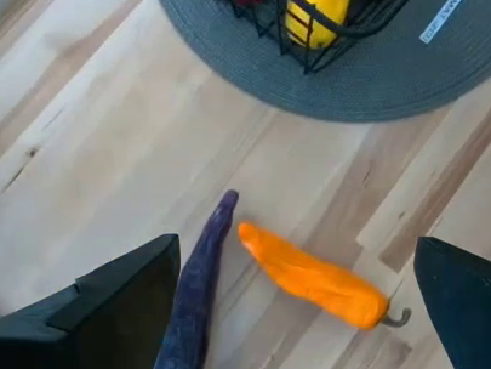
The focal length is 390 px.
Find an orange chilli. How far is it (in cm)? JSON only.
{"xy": [312, 276], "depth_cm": 28.7}
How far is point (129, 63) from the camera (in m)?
0.325
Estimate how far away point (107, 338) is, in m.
0.066
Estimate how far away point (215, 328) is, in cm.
30.3
